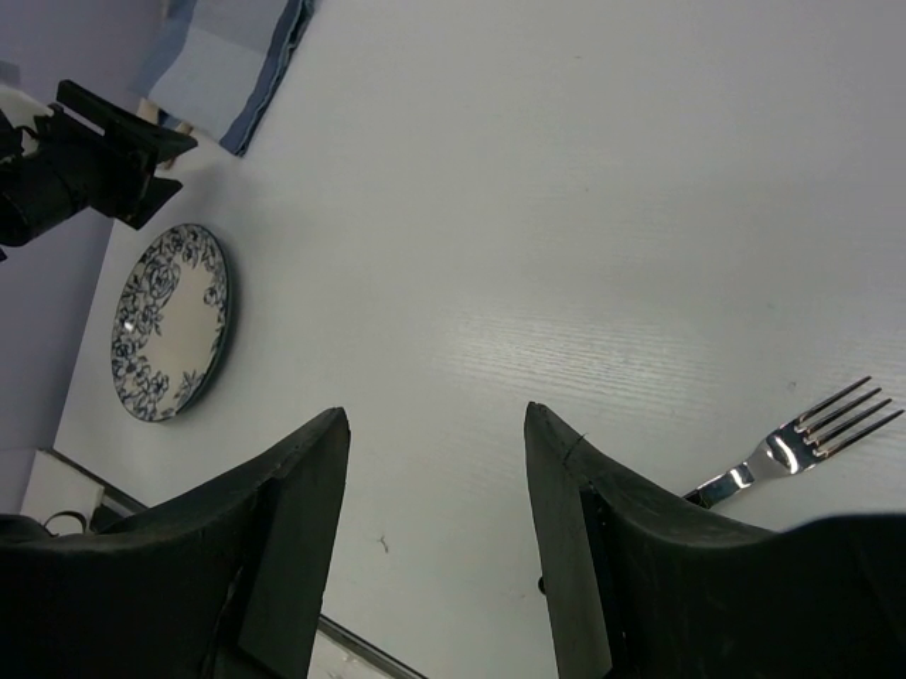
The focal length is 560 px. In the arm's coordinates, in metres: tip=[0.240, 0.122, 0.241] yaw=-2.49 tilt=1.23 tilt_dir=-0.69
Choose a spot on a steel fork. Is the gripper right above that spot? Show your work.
Steel fork: at (800, 444)
Spot straight below the gripper: (651, 464)
Error right in the picture: about 0.076 m
Error up in the picture: about 0.005 m
Picture right, in the arm's axes = (cos(yaw), sin(yaw)) = (cos(-2.49), sin(-2.49)) = (-0.795, -0.606)
Picture up, in the arm's axes = (-sin(yaw), cos(yaw)) = (0.606, -0.795)
Move = error right * picture right + error up * picture up = 0.076 * (-0.795, -0.606) + 0.005 * (0.606, -0.795) = (-0.057, -0.050) m
Goal = tip + move = (0.240, 0.122) + (-0.057, -0.050) = (0.183, 0.072) m
Length of the move = sqrt((-0.057)^2 + (-0.050)^2) = 0.076 m
Lined up (within 0.02 m)? 0.076 >= 0.02, so no
